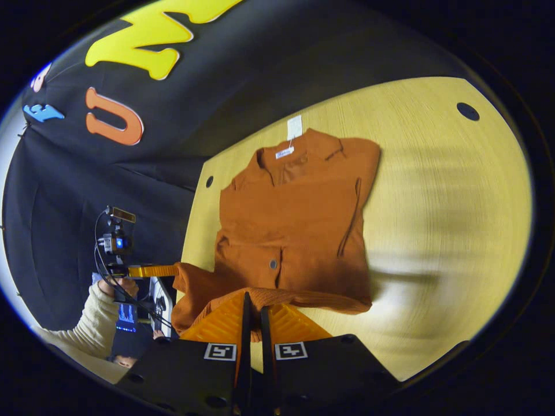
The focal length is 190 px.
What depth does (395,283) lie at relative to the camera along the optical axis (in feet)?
0.68

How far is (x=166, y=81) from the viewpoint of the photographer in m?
0.28

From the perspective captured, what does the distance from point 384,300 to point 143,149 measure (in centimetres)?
90.3

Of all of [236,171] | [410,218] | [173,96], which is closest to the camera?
[410,218]

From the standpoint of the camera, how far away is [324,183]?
1.092 feet

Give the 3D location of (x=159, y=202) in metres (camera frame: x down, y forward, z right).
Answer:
(-0.041, 0.939, -0.685)

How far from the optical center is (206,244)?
1.951 ft

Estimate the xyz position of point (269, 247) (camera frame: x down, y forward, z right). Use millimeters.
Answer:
(93, 379, -15)

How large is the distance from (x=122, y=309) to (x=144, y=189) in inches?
39.18

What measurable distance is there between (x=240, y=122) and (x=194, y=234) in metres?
0.51

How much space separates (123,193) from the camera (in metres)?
0.80

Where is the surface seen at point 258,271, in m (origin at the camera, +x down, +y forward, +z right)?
(0.157, 0.383, -0.039)

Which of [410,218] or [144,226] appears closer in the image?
[410,218]

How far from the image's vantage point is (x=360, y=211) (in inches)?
10.60

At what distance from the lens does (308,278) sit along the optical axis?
298 mm

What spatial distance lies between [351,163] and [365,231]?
13.2cm

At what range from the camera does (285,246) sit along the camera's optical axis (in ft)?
1.17

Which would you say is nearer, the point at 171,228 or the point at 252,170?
the point at 252,170

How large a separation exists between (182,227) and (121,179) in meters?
0.52

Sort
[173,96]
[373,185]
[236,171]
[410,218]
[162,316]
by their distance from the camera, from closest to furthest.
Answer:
[410,218] → [373,185] → [173,96] → [236,171] → [162,316]

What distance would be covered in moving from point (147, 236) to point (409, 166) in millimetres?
1291

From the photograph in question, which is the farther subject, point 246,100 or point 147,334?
point 147,334

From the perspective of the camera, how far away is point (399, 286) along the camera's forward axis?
7.85 inches
